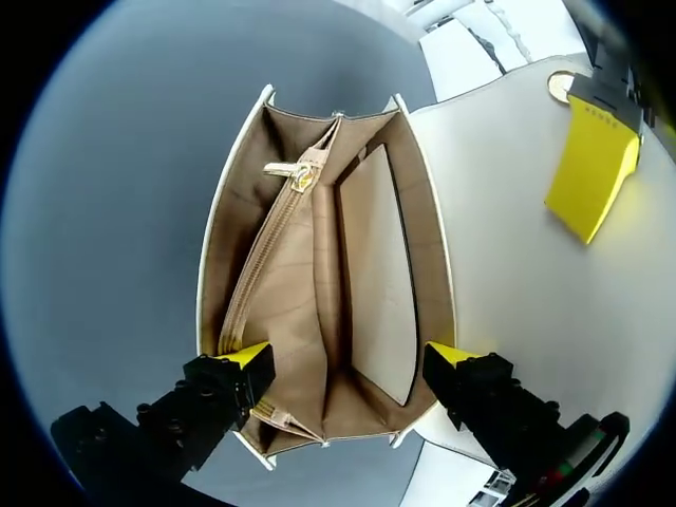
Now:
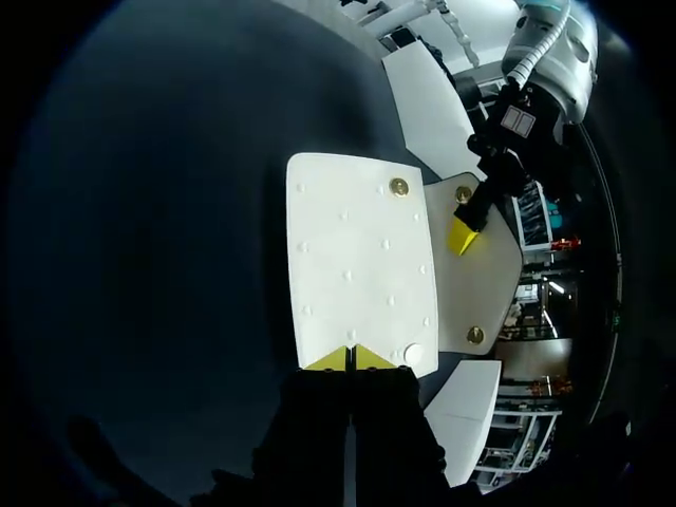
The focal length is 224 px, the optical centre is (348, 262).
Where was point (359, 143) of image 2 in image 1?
hidden
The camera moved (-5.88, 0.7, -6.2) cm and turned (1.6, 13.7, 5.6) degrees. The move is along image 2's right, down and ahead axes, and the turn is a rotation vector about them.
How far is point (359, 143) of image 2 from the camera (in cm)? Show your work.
Match in image 1: hidden, so can't triangulate
Depth by eye ~ 31.2 cm
